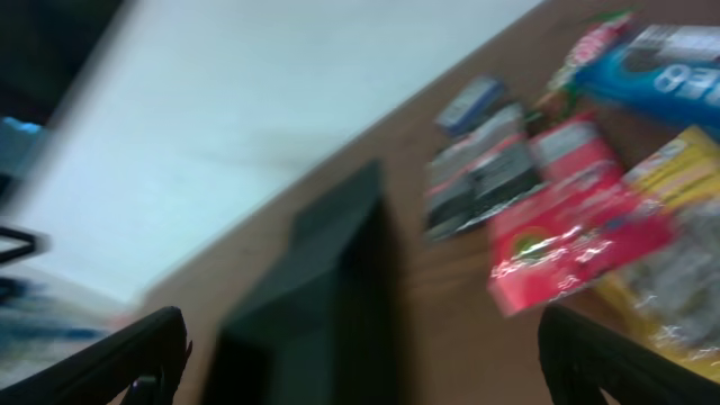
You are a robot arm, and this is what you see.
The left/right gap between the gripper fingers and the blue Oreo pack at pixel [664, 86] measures 20.7 centimeters right.
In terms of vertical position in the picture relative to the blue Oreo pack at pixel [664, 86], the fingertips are further down.
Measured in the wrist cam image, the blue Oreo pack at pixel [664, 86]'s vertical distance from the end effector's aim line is 4.0 centimeters up.
